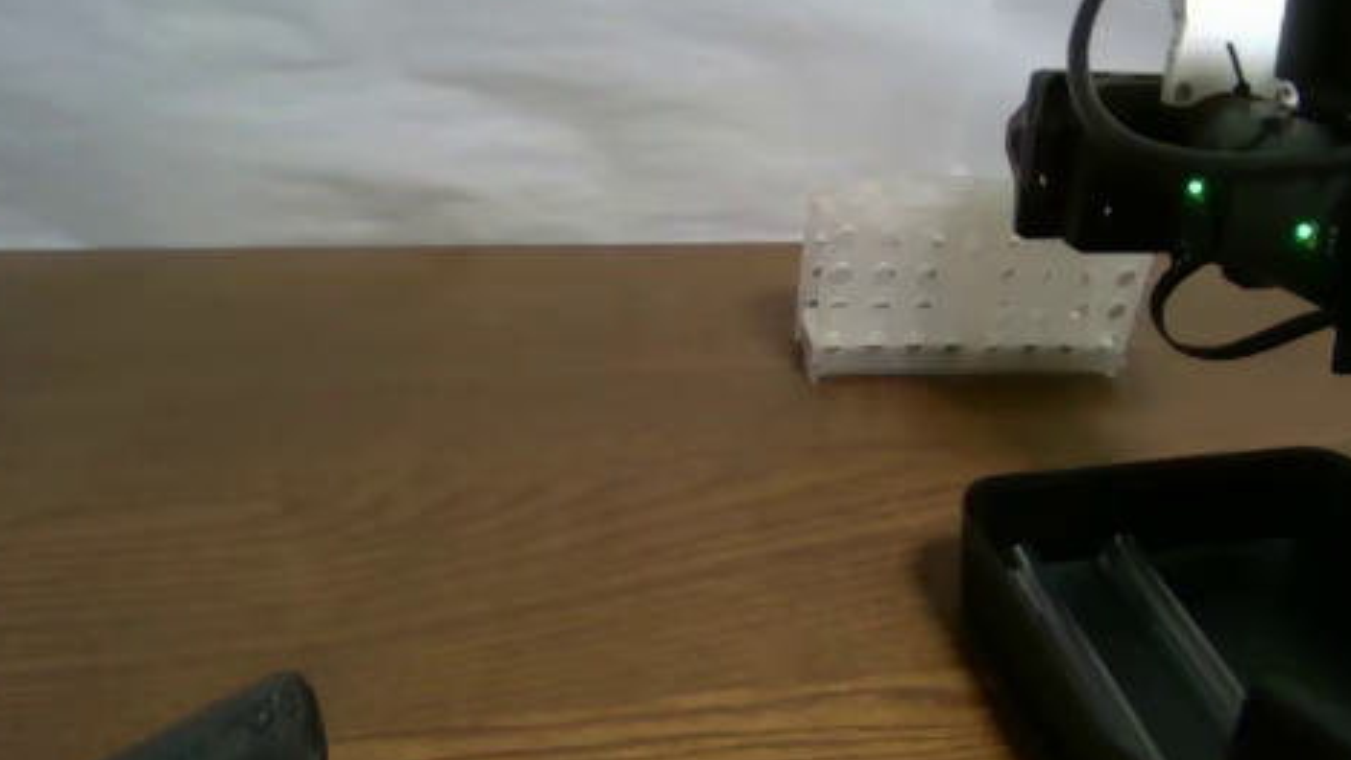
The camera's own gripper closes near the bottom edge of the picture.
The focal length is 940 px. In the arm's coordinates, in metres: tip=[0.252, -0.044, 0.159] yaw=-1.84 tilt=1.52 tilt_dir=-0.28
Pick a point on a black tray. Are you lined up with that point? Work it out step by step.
Black tray: pixel (1343, 600)
Spot straight below the gripper: below the picture
Error right in the picture: about 0.231 m
Error up in the picture: about 0.230 m
Picture right, in the arm's axes = (cos(yaw), sin(yaw)) = (cos(-1.84), sin(-1.84)) = (-0.266, -0.964)
Picture up, in the arm's axes = (-sin(yaw), cos(yaw)) = (0.964, -0.266)
Move = error right * picture right + error up * picture up = 0.231 * (-0.266, -0.964) + 0.230 * (0.964, -0.266) = (0.160, -0.284) m
Target = tip + move = (0.252, -0.044) + (0.160, -0.284) = (0.412, -0.328) m
Length of the move = sqrt(0.160^2 + (-0.284)^2) = 0.326 m
Lined up (within 0.02 m)? 0.326 >= 0.02, so no
